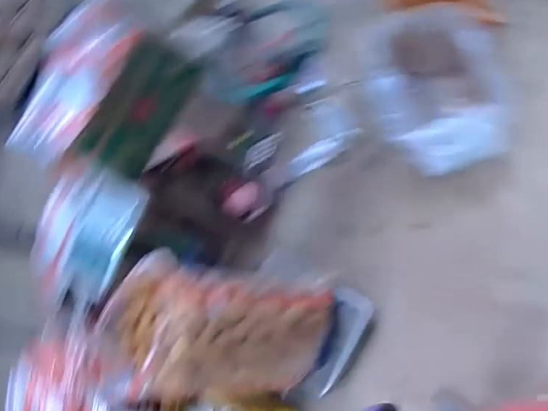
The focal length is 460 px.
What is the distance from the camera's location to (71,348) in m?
1.15

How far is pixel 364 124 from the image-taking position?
1428 mm

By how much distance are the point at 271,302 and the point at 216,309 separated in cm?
16.4

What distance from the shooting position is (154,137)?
1.25m

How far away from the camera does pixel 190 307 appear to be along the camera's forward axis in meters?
0.83

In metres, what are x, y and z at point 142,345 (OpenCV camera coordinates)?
(-0.302, 0.282, 0.937)

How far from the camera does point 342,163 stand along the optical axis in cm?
152.3

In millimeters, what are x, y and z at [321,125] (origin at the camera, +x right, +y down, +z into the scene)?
(156, -279, 1577)

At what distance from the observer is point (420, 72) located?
1.21 metres

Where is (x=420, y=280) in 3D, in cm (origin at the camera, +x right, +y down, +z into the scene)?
(42.6, 21.7, 126.5)

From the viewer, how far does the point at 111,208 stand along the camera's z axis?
1142mm

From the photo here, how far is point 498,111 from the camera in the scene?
1.12 m

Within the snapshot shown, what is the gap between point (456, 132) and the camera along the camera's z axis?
119.6cm
